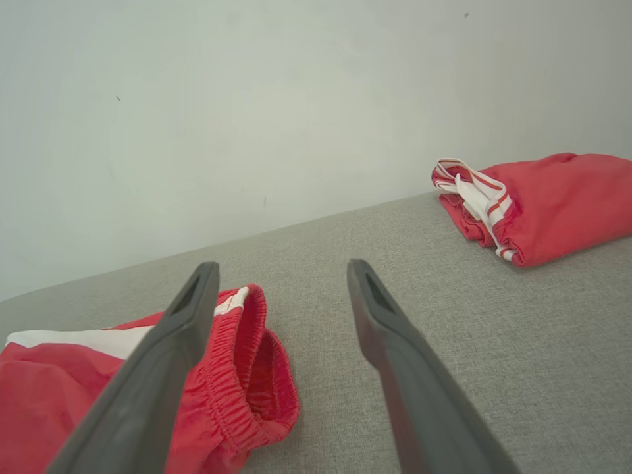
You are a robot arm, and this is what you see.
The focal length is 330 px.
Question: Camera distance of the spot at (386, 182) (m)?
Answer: 0.613 metres.

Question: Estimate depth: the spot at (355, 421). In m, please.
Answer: 0.179 metres.

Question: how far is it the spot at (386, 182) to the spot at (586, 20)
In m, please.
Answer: 0.372 metres.

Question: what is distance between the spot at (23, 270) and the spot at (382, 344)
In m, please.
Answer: 0.911 metres.

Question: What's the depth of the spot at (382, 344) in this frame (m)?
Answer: 0.076 metres.

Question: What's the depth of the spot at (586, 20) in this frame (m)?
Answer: 0.508 metres.

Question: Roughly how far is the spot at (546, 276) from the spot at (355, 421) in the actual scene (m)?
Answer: 0.181 metres.

